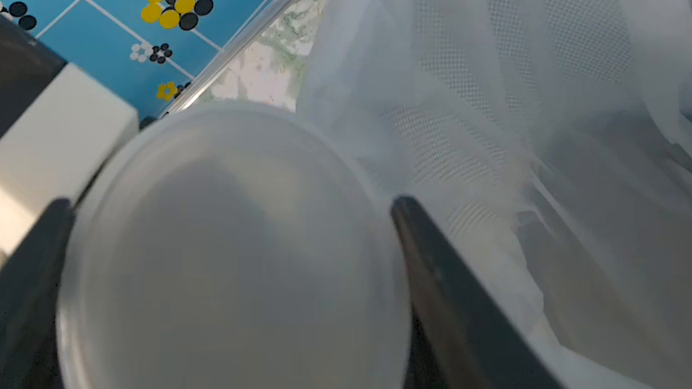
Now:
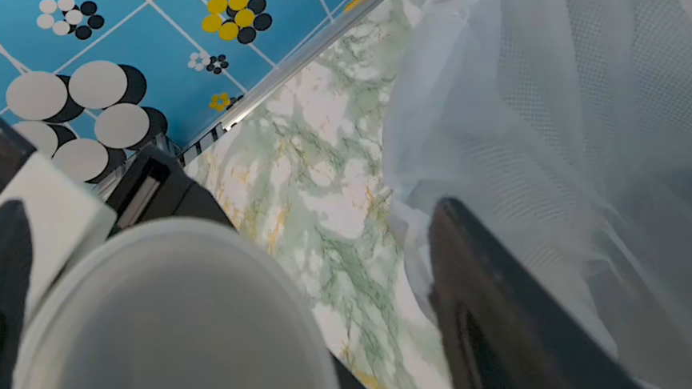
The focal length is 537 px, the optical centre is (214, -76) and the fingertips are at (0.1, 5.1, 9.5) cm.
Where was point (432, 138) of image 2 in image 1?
[346, 113]
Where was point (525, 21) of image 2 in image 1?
out of view
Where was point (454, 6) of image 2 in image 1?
out of view
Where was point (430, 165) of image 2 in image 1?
[345, 142]
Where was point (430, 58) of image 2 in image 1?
[341, 32]
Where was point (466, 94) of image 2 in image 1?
[380, 65]
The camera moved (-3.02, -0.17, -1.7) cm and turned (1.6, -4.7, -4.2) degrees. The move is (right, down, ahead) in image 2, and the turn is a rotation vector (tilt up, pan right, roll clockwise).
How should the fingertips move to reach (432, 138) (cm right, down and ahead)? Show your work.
In image 1: (346, 113)
Lens distortion: small
Without the rotation = (346, 113) rotated by (-1.6, 4.7, 4.2) degrees = (380, 146)
Shift in x = 380 - 432 = -52 px
Pixels from centre = 380 - 214 = 166 px
Depth = (focal length × move right - pixels from centre × move ahead) / shift = (537 × (-3.02) - 166 × (-1.7)) / (-52) = (-1621.74 - (-282.2)) / (-52) = -1339.54 / (-52) = 25.8 cm
Right of the camera ≈ 10.4 cm
Down from the camera ≈ 9.6 cm
Offset = (right, down, depth) - fingertips = (10.4, 9.6, 25.8) - (0.1, 5.1, 9.5) = (10.3, 4.5, 16.3) cm
Between the fingers? no
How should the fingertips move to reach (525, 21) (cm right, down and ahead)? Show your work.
In image 1: out of view, so can't triangulate
Depth ≈ 28.9 cm
Right of the camera ≈ 16.6 cm
Down from the camera ≈ 4.9 cm
Offset = (right, down, depth) - fingertips = (16.6, 4.9, 28.9) - (0.1, 5.1, 9.5) = (16.5, -0.2, 19.4) cm
Between the fingers? no
